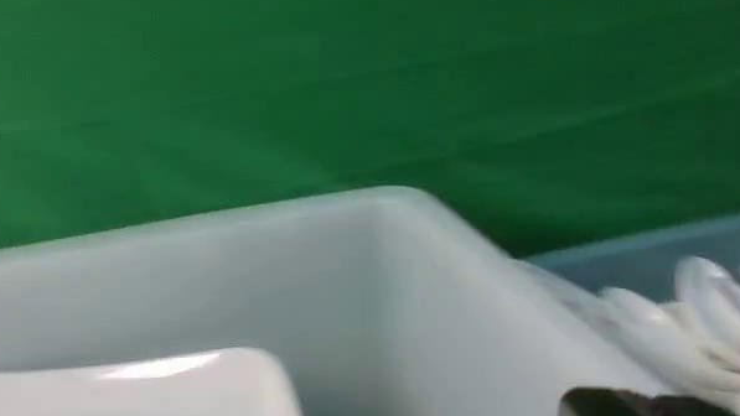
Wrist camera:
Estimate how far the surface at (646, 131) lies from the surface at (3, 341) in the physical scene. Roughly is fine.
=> 413 mm
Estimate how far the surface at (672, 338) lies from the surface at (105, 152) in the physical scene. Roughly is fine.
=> 324 mm
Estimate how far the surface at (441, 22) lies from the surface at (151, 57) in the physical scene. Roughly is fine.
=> 171 mm
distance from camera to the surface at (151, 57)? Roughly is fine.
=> 607 mm
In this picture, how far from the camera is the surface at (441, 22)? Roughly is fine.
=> 658 mm
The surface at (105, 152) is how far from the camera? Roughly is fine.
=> 617 mm
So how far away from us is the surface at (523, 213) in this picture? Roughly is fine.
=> 722 mm
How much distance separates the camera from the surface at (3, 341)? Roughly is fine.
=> 600 mm
